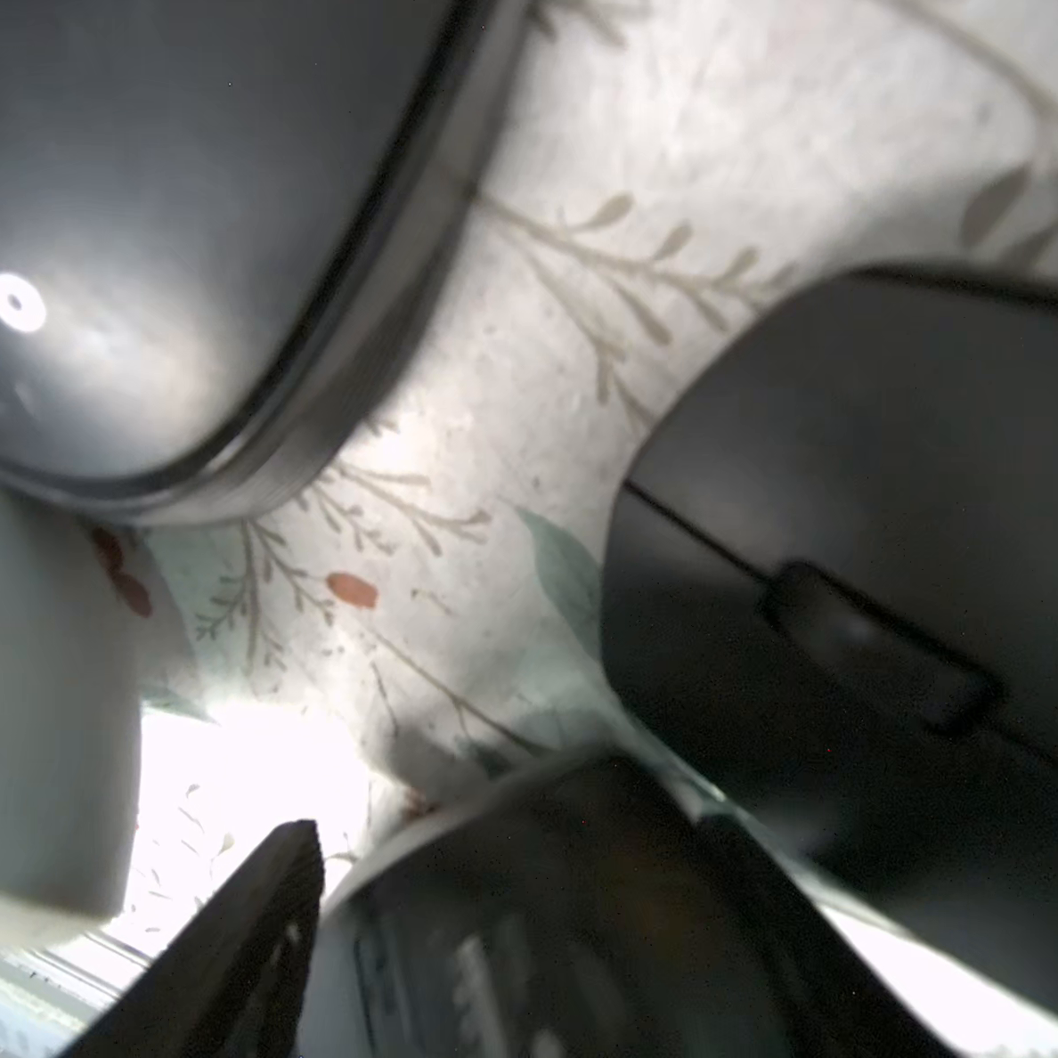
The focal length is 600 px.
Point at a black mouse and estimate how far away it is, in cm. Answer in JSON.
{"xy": [999, 558], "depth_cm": 4.5}
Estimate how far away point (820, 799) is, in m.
0.058
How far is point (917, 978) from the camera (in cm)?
9.7
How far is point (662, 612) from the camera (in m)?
0.061
